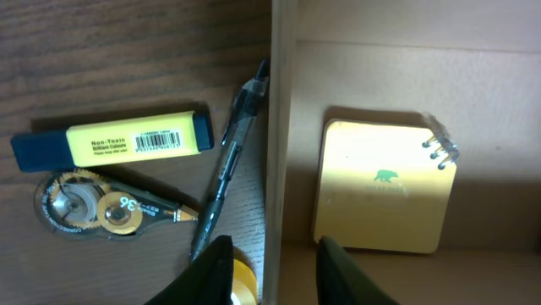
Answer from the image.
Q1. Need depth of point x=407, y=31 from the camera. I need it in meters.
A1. It's roughly 0.157 meters from the lens.

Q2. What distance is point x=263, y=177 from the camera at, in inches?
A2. Somewhere near 7.1 inches.

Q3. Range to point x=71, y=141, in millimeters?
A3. The depth is 158 millimeters.

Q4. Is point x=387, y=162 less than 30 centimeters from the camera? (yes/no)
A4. yes

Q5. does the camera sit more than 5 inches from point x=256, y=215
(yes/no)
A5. yes

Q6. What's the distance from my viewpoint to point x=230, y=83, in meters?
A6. It's 0.165 meters away.

